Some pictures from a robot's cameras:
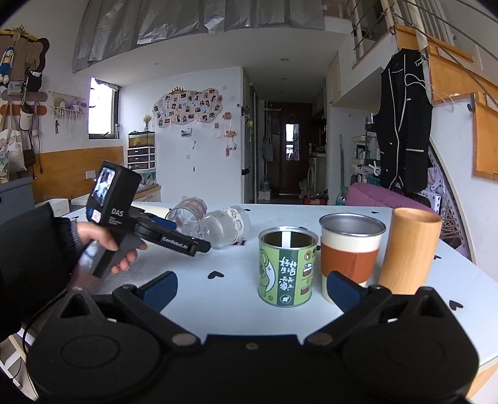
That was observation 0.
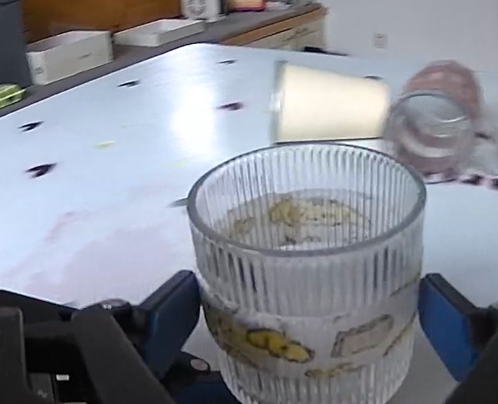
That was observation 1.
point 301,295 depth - 11.1cm.
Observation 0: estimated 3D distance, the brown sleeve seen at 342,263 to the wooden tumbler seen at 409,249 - 8.2cm.
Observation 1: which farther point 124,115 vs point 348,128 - Point 124,115.
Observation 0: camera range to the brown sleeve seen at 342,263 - 24.1cm.
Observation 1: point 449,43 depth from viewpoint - 241.8cm.
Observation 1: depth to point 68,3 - 208.1cm.
